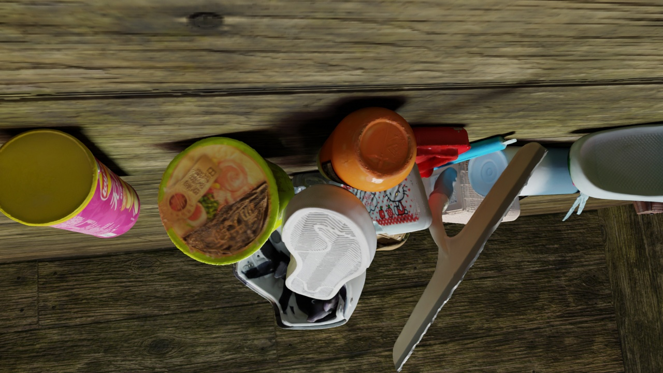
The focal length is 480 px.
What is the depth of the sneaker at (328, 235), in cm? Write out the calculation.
Opposite edges: (328, 184), (328, 299)
Real span across the line of sight ≈ 11.7 cm
Span in pixels = 299 - 184 = 115 px
Depth = focal length * real span / span in pixels = 480 * 11.7 / 115 = 48.8 cm
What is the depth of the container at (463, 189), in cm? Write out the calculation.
Opposite edges: (423, 178), (519, 214)
Real span across the line of sight ≈ 14.5 cm
Span in pixels = sqrt((519 - 423)^2 + (214 - 178)^2) = 103 px
Depth = focal length * real span / span in pixels = 480 * 14.5 / 103 = 67.6 cm
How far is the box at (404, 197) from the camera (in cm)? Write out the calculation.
Opposite edges: (371, 216), (467, 138)
Real span across the line of sight ≈ 13.9 cm
Span in pixels = sqrt((467 - 371)^2 + (216 - 138)^2) = 124 px
Depth = focal length * real span / span in pixels = 480 * 13.9 / 124 = 53.8 cm
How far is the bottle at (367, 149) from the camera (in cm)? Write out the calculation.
Opposite edges: (317, 156), (416, 156)
Real span across the line of sight ≈ 8.7 cm
Span in pixels = 416 - 317 = 99 px
Depth = focal length * real span / span in pixels = 480 * 8.7 / 99 = 42.2 cm
